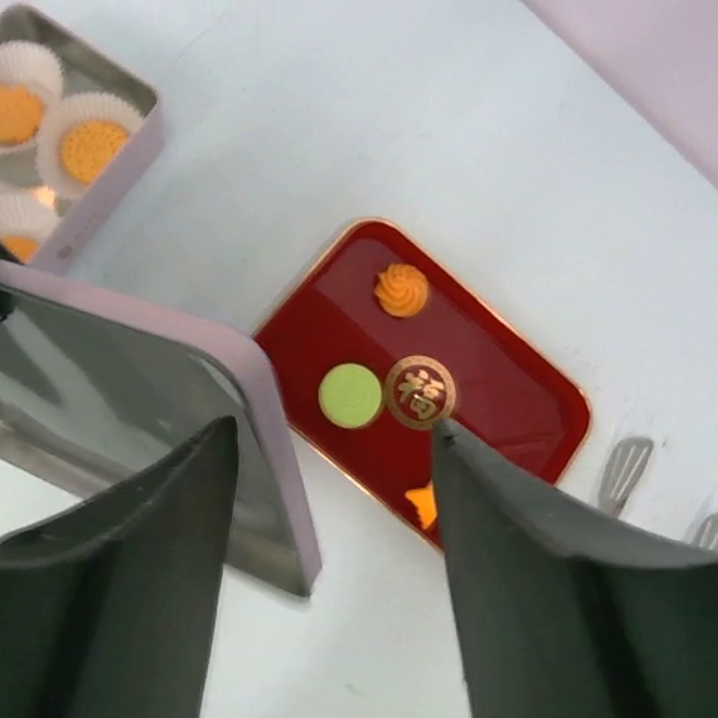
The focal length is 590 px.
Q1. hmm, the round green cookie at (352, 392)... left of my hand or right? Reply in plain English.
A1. Aligning the TCP with the round green cookie at (352, 392) requires a shift to the right.

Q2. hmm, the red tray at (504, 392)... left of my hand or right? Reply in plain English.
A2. Aligning the TCP with the red tray at (504, 392) requires a shift to the right.

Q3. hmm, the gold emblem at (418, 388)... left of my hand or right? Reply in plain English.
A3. Aligning the TCP with the gold emblem at (418, 388) requires a shift to the right.

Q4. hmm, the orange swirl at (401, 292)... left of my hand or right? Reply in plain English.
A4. Aligning the TCP with the orange swirl at (401, 292) requires a shift to the right.

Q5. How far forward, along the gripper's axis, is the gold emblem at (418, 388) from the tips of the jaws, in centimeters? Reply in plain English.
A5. Measured along the approach axis, the fingertips are short of the gold emblem at (418, 388) by 17.8 centimeters.

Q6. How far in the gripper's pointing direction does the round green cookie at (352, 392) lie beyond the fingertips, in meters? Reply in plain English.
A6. Ignoring sideways offset, the round green cookie at (352, 392) is ahead of the fingertips along the gripper's pointing direction by 0.163 meters.

